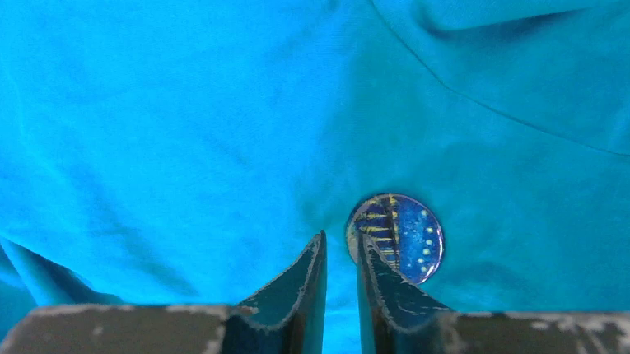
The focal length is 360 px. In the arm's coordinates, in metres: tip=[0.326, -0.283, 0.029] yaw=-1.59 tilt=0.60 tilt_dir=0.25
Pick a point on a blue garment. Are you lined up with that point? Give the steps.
Blue garment: at (206, 121)
Where the gripper would land if lowered vertically: (347, 230)
Offset right in the image ≈ -0.063 m
Offset up in the image ≈ 0.048 m
Image right, in the arm's axes = (cos(yaw), sin(yaw)) = (cos(-1.59), sin(-1.59)) = (-0.019, -1.000)
Image up, in the arm's axes = (-sin(yaw), cos(yaw)) = (1.000, -0.019)
Move = offset right * image right + offset up * image up = -0.063 * (-0.019, -1.000) + 0.048 * (1.000, -0.019) = (0.049, 0.062) m
New position = tip + move = (0.326, -0.283) + (0.049, 0.062) = (0.375, -0.221) m
Distance to move = sqrt(0.049^2 + 0.062^2) = 0.079 m
Lined up (within 0.02 m)? 0.079 >= 0.02, so no
